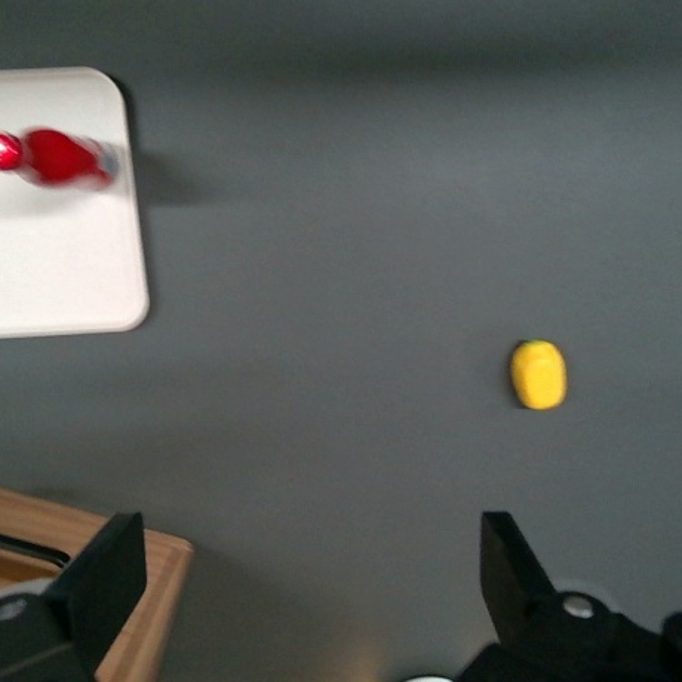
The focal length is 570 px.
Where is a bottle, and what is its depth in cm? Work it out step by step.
Position in the image: (54, 159)
Opposite edges: (40, 183), (51, 130)
Apparent size = sqrt((51 - 40)**2 + (183 - 130)**2) = 54 px
Physical size ~ 4.5 cm
Depth = focal length * physical size / apparent size = 570 * 4.5 / 54 = 47.5 cm
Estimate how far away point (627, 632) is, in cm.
9.5
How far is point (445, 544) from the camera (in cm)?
70.6
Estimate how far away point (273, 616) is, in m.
0.716
